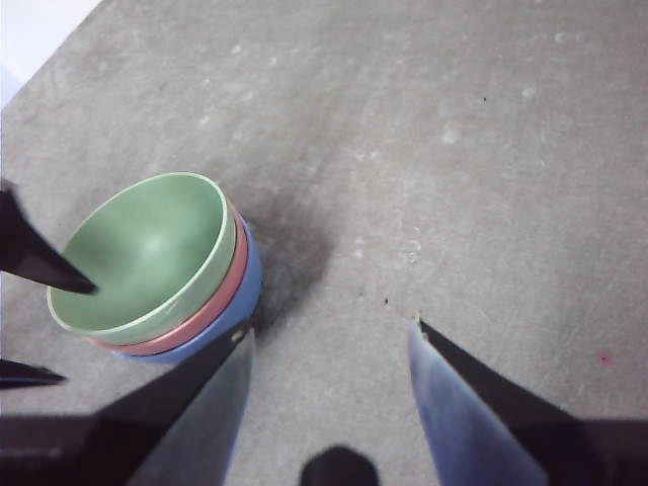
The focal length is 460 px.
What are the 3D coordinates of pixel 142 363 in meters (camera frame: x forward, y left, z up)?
(0.423, 0.175, -0.113)

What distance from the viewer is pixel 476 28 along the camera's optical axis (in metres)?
0.522

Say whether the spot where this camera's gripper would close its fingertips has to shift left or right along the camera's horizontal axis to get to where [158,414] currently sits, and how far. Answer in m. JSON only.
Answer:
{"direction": "left", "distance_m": 0.030}

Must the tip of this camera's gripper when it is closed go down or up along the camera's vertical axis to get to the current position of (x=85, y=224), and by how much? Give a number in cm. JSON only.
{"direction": "up", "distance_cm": 4.0}

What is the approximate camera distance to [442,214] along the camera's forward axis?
40.8 cm

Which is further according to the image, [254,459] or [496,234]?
[496,234]

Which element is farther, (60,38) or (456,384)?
(60,38)

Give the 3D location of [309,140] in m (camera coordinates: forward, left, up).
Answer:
(0.511, 0.026, 0.114)

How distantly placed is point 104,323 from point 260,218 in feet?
0.580

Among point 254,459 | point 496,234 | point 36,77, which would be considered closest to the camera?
point 254,459

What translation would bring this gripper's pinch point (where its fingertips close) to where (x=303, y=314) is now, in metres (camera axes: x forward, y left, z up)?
(0.264, 0.025, -0.038)

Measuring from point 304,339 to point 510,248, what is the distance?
186mm

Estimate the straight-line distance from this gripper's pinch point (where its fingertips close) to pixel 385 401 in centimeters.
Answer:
23.0

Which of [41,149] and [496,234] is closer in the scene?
[496,234]

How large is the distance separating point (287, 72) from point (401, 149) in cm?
21.8

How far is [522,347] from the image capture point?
0.330 meters

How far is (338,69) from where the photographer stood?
559 millimetres

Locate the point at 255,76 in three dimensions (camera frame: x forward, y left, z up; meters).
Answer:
(0.603, 0.101, 0.218)

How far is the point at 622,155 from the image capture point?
1.260 feet

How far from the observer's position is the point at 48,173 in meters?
0.630

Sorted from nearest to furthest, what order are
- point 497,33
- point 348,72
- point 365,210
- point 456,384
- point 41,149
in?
point 456,384
point 365,210
point 497,33
point 348,72
point 41,149

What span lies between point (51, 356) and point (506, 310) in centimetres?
43.3

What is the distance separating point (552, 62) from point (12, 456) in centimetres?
52.5

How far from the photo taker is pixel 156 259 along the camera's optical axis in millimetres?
421

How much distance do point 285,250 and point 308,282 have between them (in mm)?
47

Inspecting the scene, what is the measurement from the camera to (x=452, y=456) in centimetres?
8.9

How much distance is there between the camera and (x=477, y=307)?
13.97 inches
